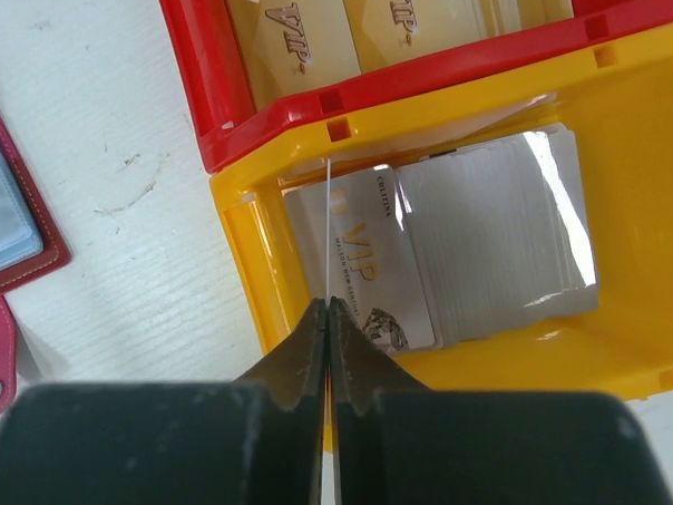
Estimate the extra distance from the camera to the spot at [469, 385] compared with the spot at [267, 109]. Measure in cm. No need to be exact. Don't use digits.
Three centimetres
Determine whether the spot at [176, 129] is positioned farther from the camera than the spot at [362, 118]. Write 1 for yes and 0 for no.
1
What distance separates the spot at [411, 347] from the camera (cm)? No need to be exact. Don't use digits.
Twenty-one centimetres
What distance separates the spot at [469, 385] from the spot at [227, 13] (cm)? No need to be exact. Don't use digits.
Twenty centimetres
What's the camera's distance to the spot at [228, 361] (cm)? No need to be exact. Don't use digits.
Twenty-two centimetres
